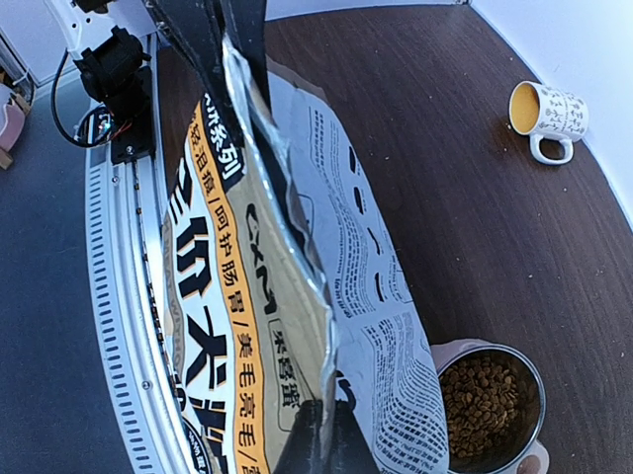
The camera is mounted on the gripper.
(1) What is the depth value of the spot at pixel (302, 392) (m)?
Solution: Close to 0.093 meters.
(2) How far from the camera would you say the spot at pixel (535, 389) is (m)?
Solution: It's about 0.271 meters away.
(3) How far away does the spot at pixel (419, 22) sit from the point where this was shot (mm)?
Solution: Somewhere near 568 millimeters.
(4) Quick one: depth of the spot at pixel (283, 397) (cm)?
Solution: That's 10.2 centimeters.
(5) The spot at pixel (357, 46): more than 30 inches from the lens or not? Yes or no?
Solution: no
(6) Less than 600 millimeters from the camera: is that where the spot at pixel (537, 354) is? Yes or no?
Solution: yes
